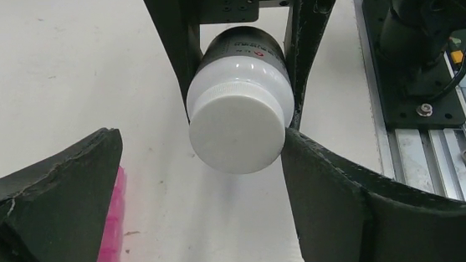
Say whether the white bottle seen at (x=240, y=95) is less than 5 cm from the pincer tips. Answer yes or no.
yes
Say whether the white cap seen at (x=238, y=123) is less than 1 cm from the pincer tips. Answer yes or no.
no
